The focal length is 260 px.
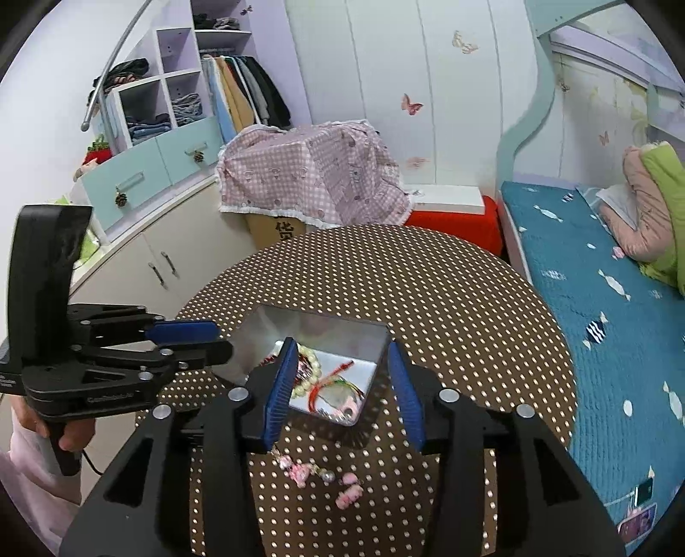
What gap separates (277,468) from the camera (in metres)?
0.189

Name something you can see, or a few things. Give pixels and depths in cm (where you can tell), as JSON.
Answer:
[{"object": "teal cover", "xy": [600, 300]}, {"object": "pink checked cloth", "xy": [308, 172], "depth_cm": 90.3}, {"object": "tin", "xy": [343, 324], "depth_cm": 23.8}, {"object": "red stool", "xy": [458, 223], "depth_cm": 121.0}]

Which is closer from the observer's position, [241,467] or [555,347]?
[241,467]

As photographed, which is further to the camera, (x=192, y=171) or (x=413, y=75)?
(x=413, y=75)

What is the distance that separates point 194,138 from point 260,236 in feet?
1.960

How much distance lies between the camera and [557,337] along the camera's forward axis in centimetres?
22.6

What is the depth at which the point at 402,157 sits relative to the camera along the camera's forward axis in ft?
4.708

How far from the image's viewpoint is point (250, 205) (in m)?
1.125

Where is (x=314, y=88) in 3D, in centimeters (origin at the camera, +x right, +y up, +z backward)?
(-16.5, 115.4, -129.1)

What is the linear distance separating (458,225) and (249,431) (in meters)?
1.342

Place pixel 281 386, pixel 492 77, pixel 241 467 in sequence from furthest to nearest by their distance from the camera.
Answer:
pixel 492 77 > pixel 281 386 > pixel 241 467

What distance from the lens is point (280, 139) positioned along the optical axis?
1075mm

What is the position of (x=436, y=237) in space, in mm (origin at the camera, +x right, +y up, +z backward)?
(162, 73, -431)

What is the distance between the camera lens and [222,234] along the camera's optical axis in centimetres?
111.4

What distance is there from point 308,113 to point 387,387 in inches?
63.39

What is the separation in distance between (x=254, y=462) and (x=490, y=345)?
0.875ft

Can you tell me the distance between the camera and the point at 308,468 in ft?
0.604

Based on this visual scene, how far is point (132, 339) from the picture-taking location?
148 millimetres
